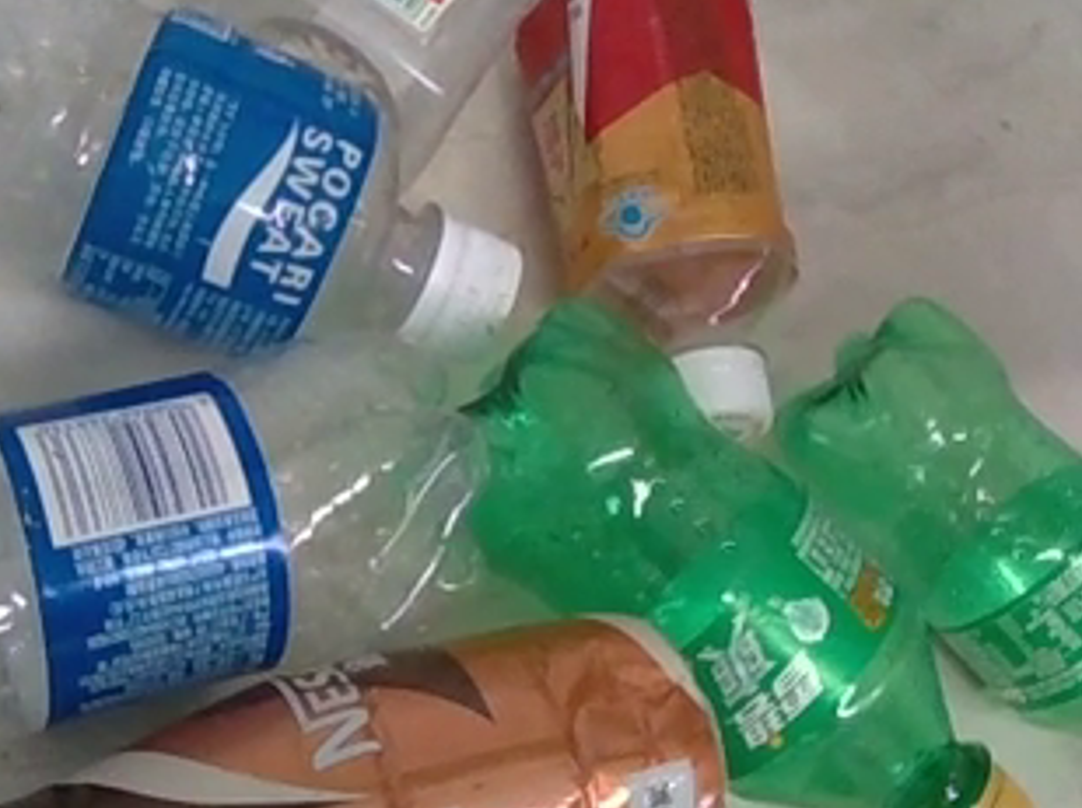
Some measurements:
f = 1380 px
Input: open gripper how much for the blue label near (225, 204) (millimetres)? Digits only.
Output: 46
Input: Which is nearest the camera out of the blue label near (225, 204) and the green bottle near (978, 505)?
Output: blue label
